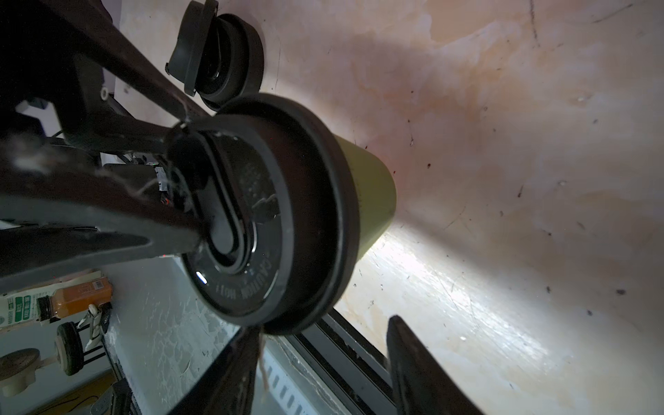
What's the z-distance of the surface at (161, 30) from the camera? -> Somewhere near 34.0 centimeters.
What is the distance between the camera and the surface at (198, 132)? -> Roughly 7.8 centimeters.
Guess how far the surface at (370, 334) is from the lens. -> Roughly 18.8 centimeters from the viewpoint.
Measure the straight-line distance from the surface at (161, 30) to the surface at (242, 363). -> My estimate is 43.7 centimeters.
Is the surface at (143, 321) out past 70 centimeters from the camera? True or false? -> False.
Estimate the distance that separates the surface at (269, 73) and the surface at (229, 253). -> Roughly 20.0 centimeters in a straight line.
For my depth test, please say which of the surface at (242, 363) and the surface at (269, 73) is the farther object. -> My answer is the surface at (269, 73).
